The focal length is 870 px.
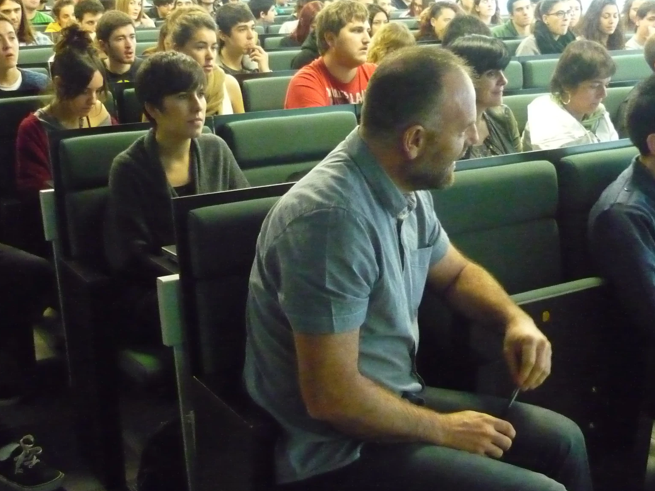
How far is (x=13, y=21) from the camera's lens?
16.4 ft

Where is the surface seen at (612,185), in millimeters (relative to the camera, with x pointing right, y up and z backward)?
(666, 140, -2092)

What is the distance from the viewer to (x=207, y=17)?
3588 millimetres

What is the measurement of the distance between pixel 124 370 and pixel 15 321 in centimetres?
74

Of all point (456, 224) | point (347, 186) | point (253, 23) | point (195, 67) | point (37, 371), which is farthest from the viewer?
point (253, 23)

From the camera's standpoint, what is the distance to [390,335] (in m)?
1.46

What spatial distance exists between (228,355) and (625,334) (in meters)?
0.89

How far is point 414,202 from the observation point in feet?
5.02

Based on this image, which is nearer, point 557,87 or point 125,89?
point 557,87

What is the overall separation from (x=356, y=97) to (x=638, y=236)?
1.87 metres

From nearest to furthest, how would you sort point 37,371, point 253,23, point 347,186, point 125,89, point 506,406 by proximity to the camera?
1. point 347,186
2. point 506,406
3. point 37,371
4. point 125,89
5. point 253,23

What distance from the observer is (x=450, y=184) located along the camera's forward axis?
1.46 m

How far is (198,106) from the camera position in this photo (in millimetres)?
2336

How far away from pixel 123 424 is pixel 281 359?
4.78ft

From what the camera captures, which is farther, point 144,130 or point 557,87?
point 557,87

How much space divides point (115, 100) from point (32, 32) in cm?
251

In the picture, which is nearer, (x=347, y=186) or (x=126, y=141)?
(x=347, y=186)

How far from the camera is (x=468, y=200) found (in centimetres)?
201

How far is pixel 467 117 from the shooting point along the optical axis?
142 cm

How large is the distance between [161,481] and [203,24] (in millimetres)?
2204

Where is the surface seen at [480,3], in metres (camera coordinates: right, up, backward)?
(1.28, 2.04, -7.47)

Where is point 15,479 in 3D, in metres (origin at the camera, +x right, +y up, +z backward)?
(-0.83, -0.63, -2.28)

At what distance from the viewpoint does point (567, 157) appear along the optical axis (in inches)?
87.4
